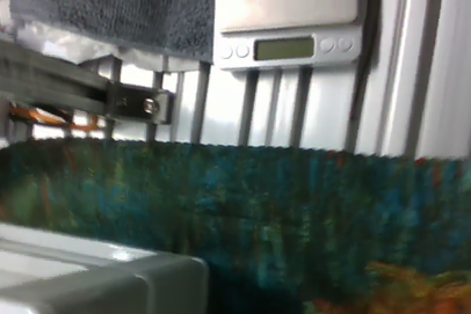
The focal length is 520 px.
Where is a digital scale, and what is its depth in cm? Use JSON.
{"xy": [275, 34], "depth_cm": 37.1}
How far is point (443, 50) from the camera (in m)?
0.350
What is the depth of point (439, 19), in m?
0.350
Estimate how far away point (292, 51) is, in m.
0.368
